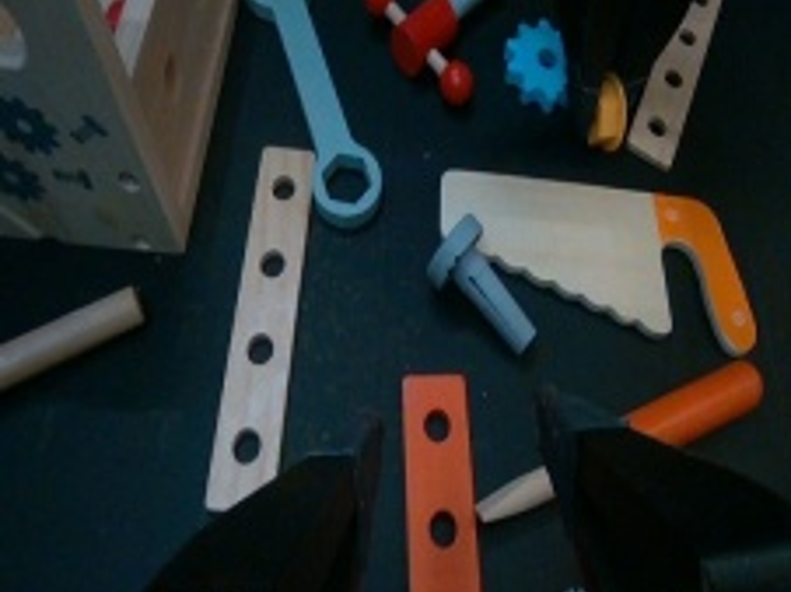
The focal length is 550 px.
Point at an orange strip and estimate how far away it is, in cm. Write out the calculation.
Pixel: (442, 548)
Endpoints: (411, 545), (474, 542)
Size in the image = √((474 − 411)² + (545 − 542)²) = 63 px
Physical size ≈ 2.8 cm
Distance = focal length × physical size ÷ size in the image = 550 × 2.8 ÷ 63 = 24.4 cm
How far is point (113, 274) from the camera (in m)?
0.27
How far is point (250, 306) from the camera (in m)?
0.27
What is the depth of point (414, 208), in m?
0.30
